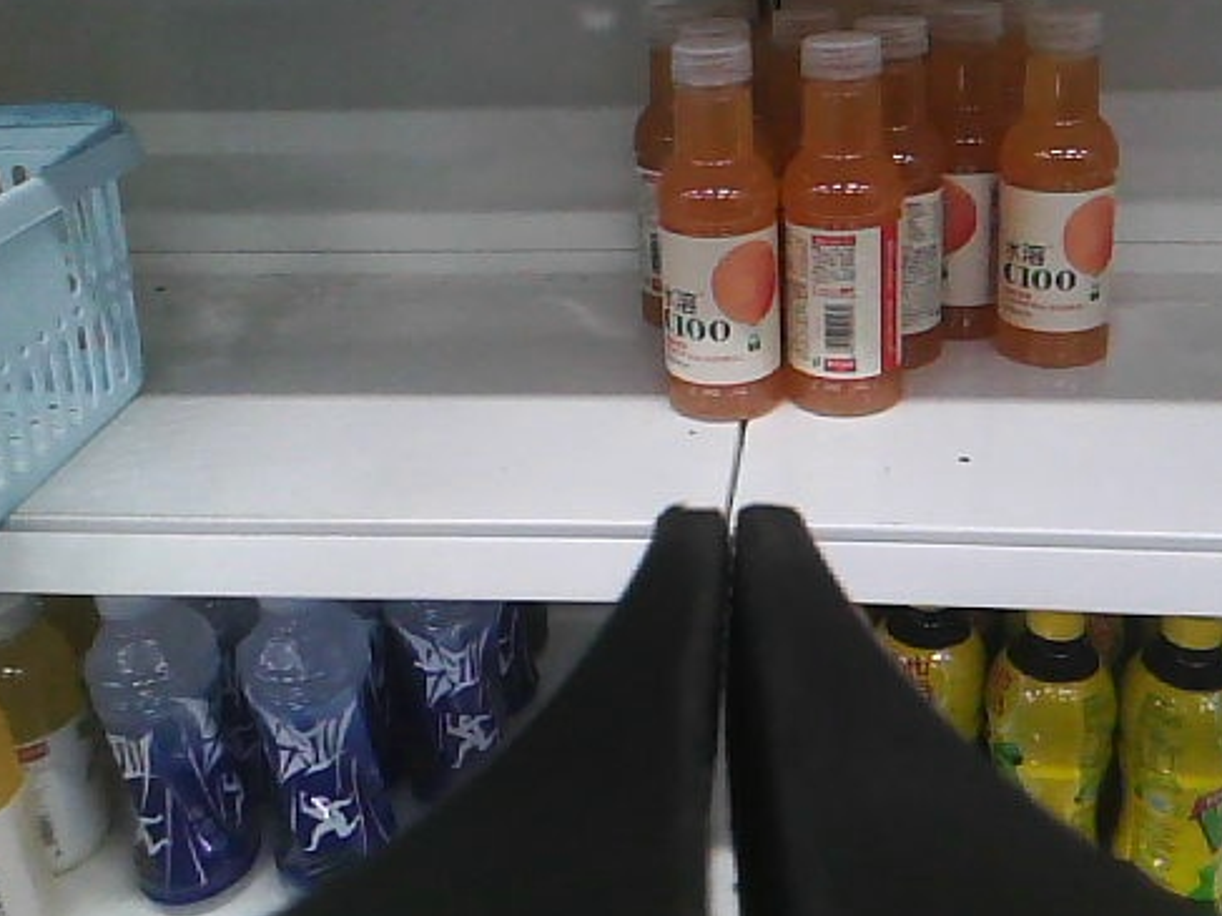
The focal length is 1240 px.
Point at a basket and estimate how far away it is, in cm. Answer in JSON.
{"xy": [33, 312], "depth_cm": 59.9}
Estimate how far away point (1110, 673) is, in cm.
65.9
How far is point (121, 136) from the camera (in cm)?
66.2
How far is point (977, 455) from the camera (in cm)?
61.5
